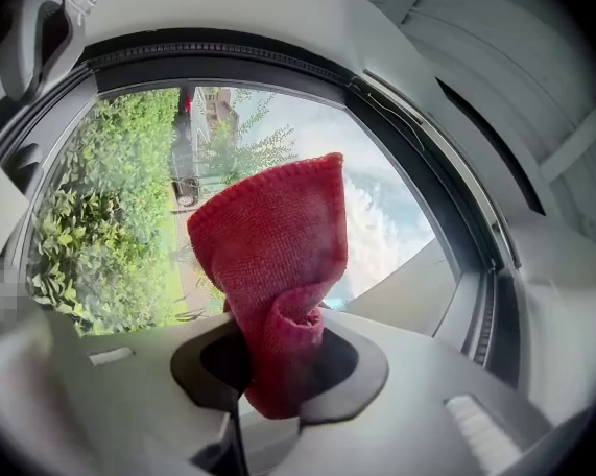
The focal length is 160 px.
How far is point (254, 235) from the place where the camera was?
60 mm

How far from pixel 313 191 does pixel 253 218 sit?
0.027 m

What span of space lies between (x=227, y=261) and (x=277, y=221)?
26 mm

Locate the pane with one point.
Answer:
(122, 209)

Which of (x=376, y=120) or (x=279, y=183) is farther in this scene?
(x=376, y=120)

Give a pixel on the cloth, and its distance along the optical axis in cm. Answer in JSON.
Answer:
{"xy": [272, 271], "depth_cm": 6.3}

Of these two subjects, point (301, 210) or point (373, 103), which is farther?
point (373, 103)

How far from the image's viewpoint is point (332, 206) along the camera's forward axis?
6.8 centimetres

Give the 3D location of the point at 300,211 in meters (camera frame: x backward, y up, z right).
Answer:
(-0.063, 0.011, 0.001)

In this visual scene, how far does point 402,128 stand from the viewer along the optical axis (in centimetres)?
31.8

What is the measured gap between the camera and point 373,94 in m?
0.358

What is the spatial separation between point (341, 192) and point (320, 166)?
15mm

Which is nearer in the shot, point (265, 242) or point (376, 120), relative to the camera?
point (265, 242)

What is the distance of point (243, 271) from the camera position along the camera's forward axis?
6.1cm

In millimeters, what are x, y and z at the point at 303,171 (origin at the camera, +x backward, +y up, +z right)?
(-60, 27, 2)

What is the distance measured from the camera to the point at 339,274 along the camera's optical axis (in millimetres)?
73

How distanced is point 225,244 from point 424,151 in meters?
0.459

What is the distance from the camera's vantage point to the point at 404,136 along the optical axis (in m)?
0.319

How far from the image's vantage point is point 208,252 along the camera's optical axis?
0.062 metres
